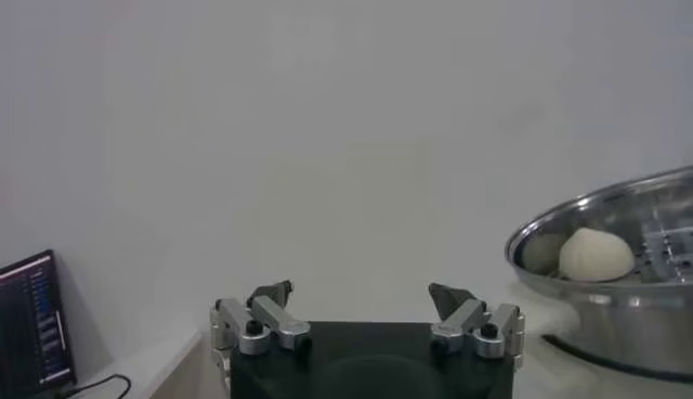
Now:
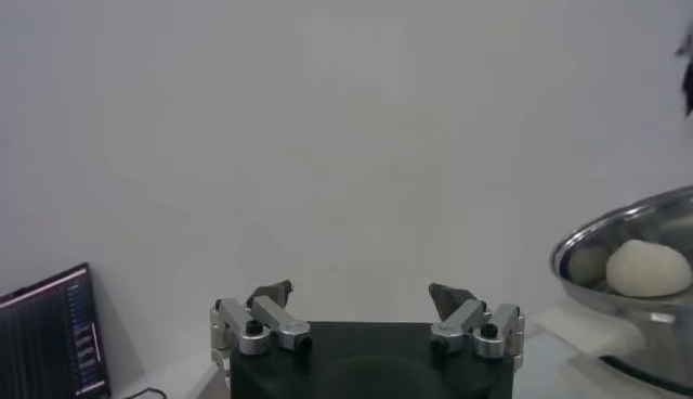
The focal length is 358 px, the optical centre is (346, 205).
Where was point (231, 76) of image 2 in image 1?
[201, 61]
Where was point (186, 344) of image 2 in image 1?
[156, 331]
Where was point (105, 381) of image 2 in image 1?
[70, 368]
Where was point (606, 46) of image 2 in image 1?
[570, 42]
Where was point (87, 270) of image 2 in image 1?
[51, 257]
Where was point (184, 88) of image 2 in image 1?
[153, 72]
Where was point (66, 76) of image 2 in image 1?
[26, 55]
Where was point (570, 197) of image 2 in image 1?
[533, 189]
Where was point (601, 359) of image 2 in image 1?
[545, 339]
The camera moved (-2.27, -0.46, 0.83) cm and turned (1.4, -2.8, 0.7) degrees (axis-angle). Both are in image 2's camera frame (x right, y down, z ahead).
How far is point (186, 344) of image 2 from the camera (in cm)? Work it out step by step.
In image 1: (156, 331)
Lens distortion: small
With the camera's turn undone = (156, 331) rotated by (-1.4, 2.8, -0.7) degrees = (178, 340)
Disparity in x = 178 - 186 = -8 px, too small to triangulate
Depth by eye ~ 71.4 cm
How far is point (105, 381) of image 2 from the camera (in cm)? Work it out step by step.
In image 1: (70, 368)
Lens distortion: small
With the camera's turn undone = (70, 368) rotated by (-1.4, 2.8, -0.7) degrees = (96, 376)
Disparity in x = 96 - 105 = -9 px, too small to triangulate
Depth by eye ~ 64.9 cm
